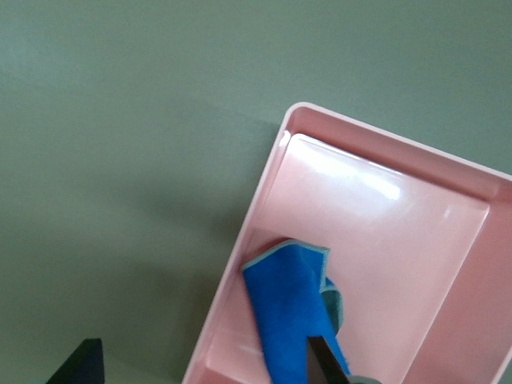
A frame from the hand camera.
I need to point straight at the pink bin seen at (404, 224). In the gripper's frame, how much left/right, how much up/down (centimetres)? right by 20.2 cm and up by 2.6 cm
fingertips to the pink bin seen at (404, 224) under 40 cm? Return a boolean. true
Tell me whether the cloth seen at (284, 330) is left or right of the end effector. right
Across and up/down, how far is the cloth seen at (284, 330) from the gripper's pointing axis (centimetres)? right by 7.0 cm and down by 8.2 cm
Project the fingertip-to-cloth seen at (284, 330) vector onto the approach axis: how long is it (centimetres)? 18.6 cm
